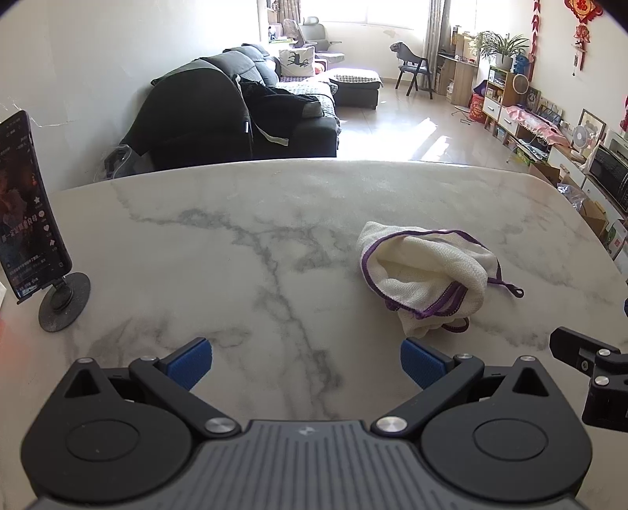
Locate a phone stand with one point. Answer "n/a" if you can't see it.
(65,302)
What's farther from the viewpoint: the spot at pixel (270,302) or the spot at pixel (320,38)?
The spot at pixel (320,38)
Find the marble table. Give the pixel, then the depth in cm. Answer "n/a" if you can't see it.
(236,243), 29.4 centimeters
